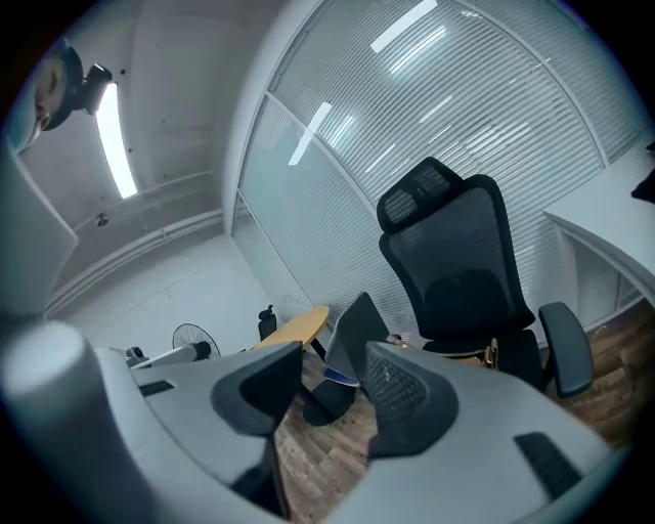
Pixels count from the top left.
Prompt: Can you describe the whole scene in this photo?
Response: A tilted fisheye view shows an office-like room with a black mesh-backed chair in front of a large ribbed, translucent partition. A round yellowish table, a fan and white desk surfaces are also visible, with wood-look flooring below. Pale gripper jaws with dark pads fill the foreground, and part of a person's face shows at the upper left.

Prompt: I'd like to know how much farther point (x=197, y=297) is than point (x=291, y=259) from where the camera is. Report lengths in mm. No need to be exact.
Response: Roughly 430 millimeters.

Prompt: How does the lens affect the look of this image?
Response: Straight lines look curved and the corners are dark, as with a fisheye lens.

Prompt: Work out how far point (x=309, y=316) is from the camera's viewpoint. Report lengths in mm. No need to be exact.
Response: Depth: 1312 millimeters.

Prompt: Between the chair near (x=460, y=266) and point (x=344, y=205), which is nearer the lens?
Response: Should be the chair near (x=460, y=266).

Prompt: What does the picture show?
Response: It shows an office-like room seen at a tilt through a wide-angle camera on a gripper, with a black mesh chair, a round table and a ribbed translucent partition.

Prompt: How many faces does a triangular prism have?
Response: A triangular prism has five faces.

